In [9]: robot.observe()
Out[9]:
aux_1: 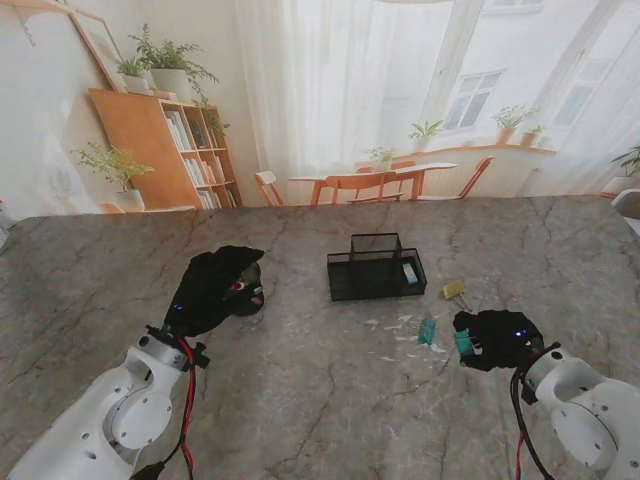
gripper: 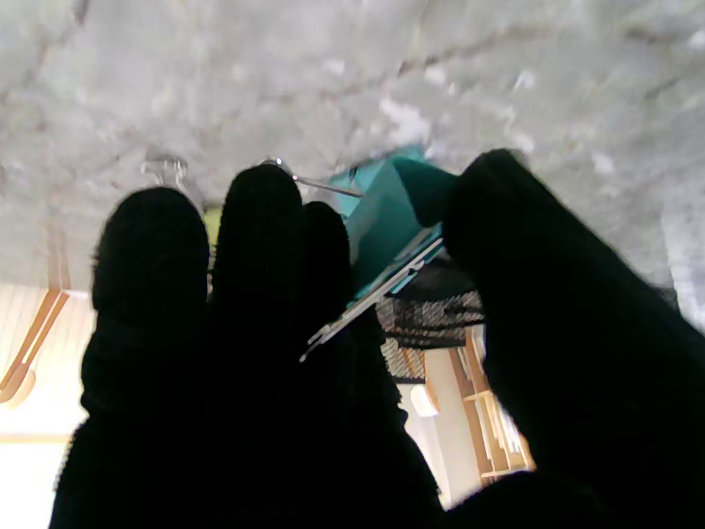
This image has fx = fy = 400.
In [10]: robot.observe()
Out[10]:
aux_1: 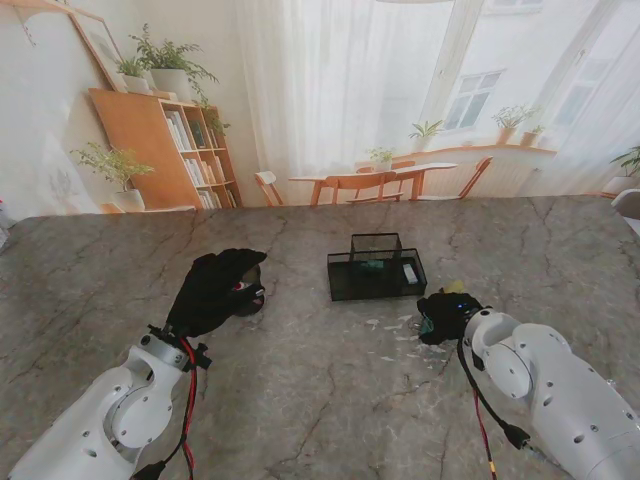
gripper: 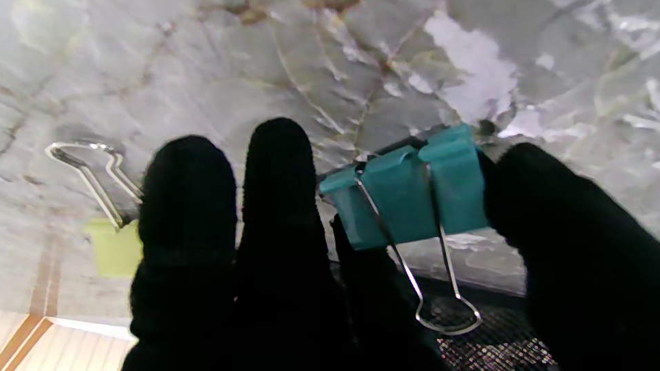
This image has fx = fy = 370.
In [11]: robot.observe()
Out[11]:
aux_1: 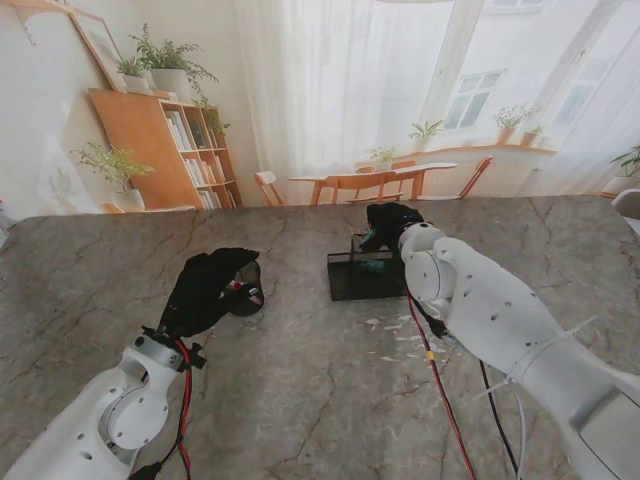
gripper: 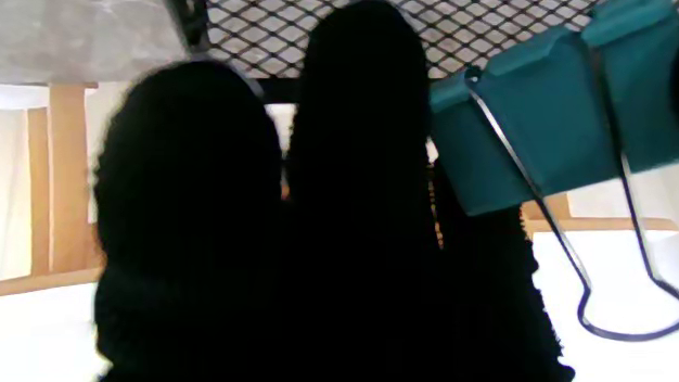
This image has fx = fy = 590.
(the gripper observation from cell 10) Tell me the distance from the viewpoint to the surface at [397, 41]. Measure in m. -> 0.080 metres
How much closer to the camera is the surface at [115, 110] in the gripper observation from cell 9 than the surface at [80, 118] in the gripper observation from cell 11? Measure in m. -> 0.192 metres
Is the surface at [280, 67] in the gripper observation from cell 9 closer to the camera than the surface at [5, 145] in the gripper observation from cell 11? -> yep
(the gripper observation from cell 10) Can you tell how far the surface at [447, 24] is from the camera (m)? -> 0.075 metres
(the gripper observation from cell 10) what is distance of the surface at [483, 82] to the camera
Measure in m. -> 0.087 metres
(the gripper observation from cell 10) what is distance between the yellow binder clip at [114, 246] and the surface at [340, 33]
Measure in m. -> 0.143 metres
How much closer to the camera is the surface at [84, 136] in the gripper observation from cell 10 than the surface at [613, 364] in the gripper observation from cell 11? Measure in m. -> 0.163 metres
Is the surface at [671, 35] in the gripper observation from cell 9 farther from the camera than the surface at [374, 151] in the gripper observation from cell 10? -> yep
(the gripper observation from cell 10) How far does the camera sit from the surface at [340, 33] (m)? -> 0.080 metres
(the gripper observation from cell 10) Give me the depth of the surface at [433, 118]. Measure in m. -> 0.099 metres
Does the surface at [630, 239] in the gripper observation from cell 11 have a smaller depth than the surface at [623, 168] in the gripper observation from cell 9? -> nope
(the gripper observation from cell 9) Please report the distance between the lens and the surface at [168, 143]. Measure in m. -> 0.179 metres
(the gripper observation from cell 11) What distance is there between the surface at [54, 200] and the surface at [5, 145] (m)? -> 0.044 metres
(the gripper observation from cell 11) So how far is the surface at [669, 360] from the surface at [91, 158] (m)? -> 0.319 metres
